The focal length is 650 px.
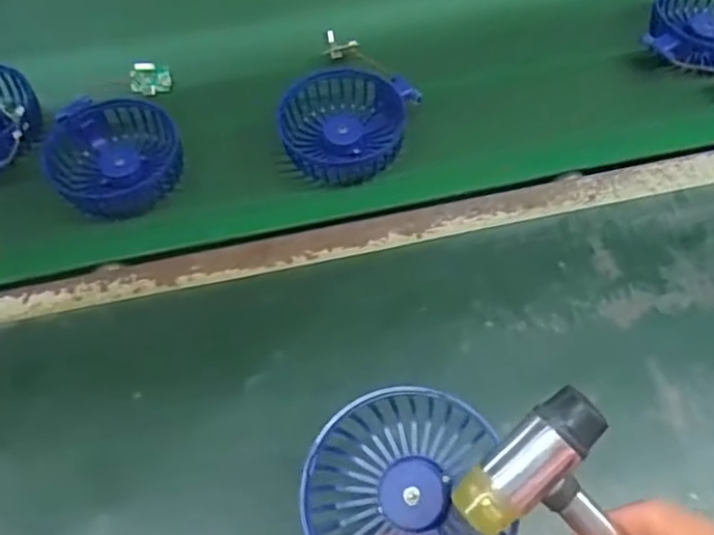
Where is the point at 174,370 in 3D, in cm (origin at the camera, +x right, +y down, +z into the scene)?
(-10.6, 6.0, 37.8)

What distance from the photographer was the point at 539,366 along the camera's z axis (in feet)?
1.231

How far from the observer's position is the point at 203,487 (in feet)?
1.141

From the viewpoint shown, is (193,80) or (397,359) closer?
(397,359)

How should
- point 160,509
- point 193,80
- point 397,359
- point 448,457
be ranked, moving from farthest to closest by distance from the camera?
point 193,80 → point 397,359 → point 160,509 → point 448,457

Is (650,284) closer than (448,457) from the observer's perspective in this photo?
No

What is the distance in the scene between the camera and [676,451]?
1.130 ft

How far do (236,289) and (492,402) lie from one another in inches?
6.61

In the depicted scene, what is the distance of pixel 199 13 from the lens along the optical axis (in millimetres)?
884

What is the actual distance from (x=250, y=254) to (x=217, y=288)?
0.113ft

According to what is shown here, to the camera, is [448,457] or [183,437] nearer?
[448,457]

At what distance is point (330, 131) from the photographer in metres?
0.458

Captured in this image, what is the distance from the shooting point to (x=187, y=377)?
376mm

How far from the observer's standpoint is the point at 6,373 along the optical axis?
0.384m

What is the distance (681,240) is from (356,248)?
209 millimetres

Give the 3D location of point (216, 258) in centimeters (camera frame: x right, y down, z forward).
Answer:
(-9.1, -0.6, 42.2)

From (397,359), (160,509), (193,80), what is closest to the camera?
(160,509)

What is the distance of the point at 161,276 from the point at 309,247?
0.315ft

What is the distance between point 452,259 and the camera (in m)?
0.408

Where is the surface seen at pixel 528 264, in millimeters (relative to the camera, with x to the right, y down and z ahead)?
(108, -2, 407)

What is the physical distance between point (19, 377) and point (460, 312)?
0.262 meters

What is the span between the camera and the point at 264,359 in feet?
1.253

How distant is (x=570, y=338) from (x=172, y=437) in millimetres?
235
